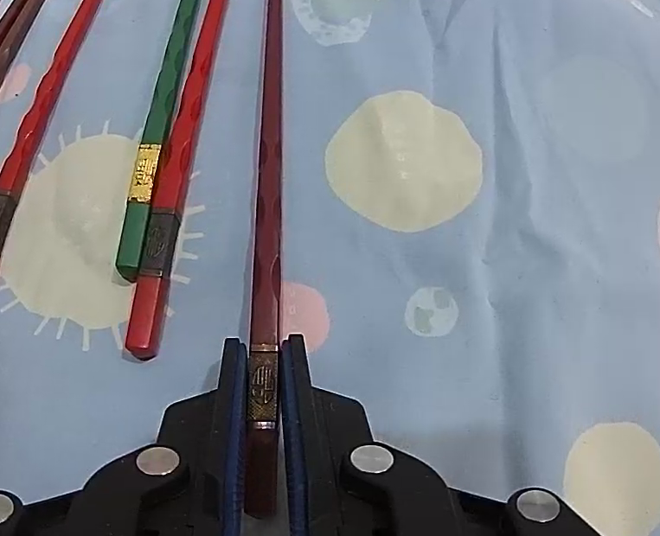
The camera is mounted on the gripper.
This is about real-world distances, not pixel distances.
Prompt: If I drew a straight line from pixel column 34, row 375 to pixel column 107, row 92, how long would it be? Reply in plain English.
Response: 9.6 cm or so.

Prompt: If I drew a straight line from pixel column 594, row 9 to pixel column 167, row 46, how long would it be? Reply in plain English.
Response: 16.3 cm or so.

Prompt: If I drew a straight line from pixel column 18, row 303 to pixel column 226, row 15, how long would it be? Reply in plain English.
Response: 12.2 cm or so.

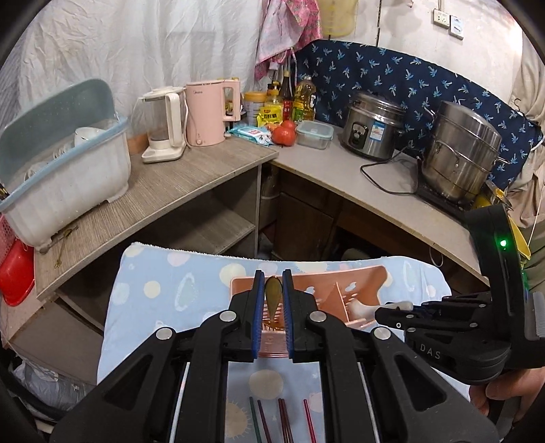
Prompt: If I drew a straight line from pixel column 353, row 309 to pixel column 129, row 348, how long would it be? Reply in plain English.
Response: 35.9 cm or so.

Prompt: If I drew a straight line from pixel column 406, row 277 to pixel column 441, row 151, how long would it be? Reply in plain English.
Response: 45.9 cm or so.

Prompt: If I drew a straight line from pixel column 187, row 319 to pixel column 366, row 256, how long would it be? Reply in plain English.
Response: 91.0 cm or so.

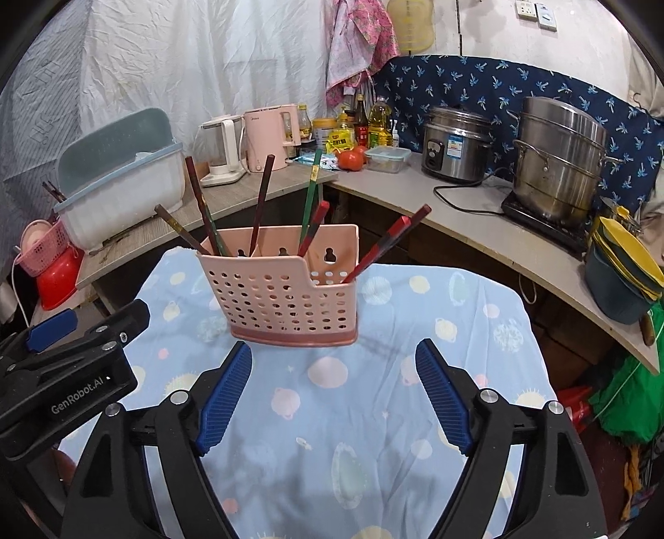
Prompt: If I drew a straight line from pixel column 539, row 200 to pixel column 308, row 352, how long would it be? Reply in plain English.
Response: 66.3 cm or so.

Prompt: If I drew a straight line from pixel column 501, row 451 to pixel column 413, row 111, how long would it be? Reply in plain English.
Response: 133.7 cm or so.

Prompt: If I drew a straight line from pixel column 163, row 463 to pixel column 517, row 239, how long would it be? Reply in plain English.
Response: 68.2 cm or so.

